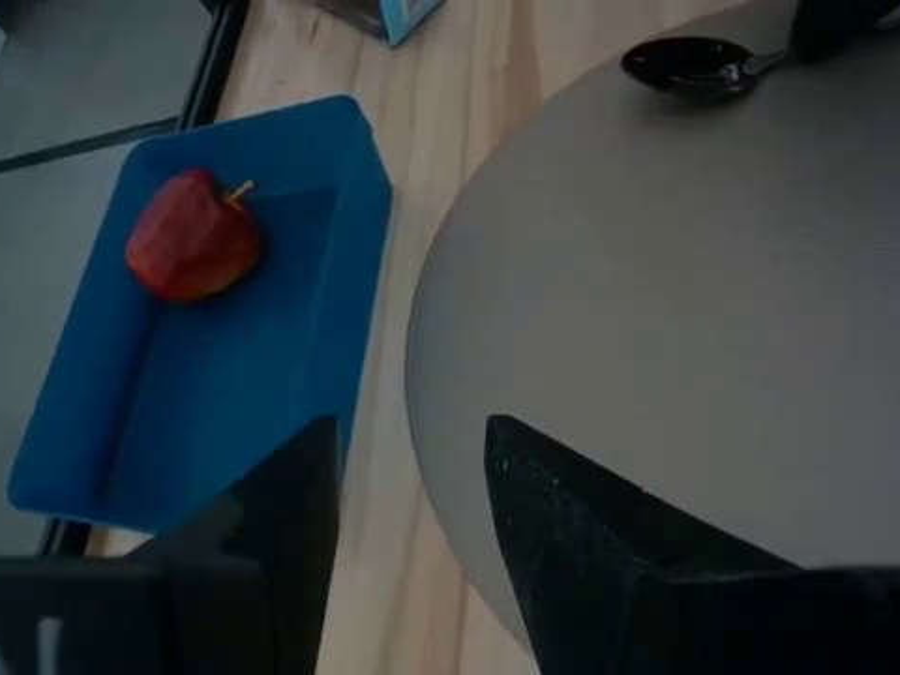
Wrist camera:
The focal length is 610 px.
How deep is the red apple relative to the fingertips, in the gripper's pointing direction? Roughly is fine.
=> Roughly 11 inches.
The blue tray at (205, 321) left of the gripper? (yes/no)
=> Yes.
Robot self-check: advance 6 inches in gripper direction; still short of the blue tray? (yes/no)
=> Yes.
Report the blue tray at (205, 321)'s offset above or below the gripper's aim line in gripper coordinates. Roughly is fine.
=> 3 inches down.
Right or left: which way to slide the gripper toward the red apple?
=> Left.
